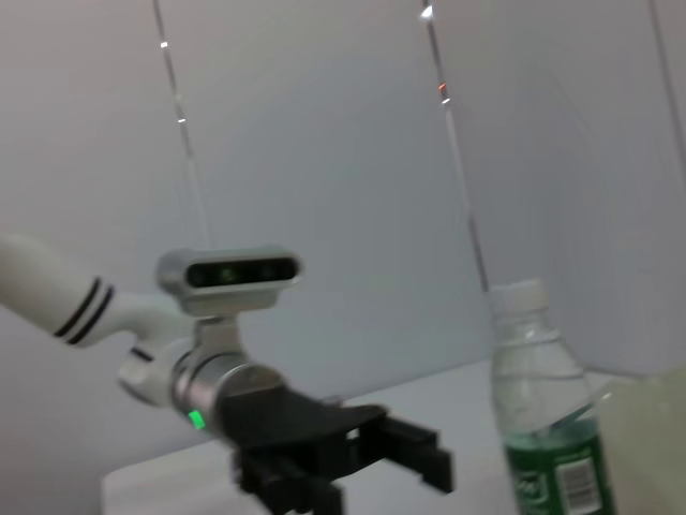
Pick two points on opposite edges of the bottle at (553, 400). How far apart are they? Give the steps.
Physical size: about 5.8 cm
Endpoints: (496, 413), (591, 392)
Size in the image = sqrt((591 - 496)^2 + (413 - 392)^2) = 97 px
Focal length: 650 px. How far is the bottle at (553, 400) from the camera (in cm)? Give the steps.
Distance from the camera = focal length * physical size / size in the image = 650 * 5.8 / 97 = 38.9 cm
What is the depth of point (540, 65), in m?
0.795
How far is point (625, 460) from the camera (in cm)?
48.4
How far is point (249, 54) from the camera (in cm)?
88.7
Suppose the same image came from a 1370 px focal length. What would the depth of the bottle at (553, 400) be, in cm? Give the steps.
Distance from the camera = focal length * physical size / size in the image = 1370 * 5.8 / 97 = 81.9 cm
